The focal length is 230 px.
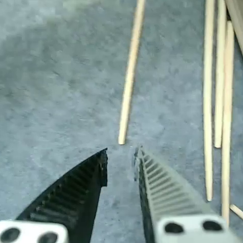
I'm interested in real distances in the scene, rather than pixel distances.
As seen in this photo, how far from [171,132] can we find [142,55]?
6.1cm

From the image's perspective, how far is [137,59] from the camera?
6.55 inches

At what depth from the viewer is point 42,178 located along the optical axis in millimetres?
191

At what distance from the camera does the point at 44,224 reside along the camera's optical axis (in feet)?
0.246

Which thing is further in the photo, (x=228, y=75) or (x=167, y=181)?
(x=228, y=75)

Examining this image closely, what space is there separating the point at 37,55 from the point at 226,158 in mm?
159

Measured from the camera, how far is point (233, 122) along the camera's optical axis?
17.0 centimetres

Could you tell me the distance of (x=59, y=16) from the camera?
0.165 m

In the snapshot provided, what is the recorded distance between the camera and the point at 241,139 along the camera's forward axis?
0.172 meters

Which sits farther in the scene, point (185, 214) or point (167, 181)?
point (167, 181)

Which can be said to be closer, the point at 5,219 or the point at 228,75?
the point at 228,75

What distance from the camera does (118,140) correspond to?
0.176 meters

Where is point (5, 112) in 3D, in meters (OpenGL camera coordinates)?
(-0.091, 0.007, -0.181)

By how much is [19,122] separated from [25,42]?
0.198 feet

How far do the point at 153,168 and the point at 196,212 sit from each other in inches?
1.37

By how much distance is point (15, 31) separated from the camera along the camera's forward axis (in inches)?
6.65

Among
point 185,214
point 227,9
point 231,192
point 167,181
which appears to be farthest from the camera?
point 231,192

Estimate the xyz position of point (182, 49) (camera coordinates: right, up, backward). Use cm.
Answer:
(4.3, 5.1, -16.3)

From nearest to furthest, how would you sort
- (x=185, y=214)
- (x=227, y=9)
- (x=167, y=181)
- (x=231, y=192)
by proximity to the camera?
(x=185, y=214) < (x=167, y=181) < (x=227, y=9) < (x=231, y=192)

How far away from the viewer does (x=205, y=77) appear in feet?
0.537

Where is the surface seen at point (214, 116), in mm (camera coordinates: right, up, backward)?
(68, 4, -169)

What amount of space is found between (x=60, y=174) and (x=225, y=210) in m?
0.135

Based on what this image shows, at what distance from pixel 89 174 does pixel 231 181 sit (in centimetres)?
12.6
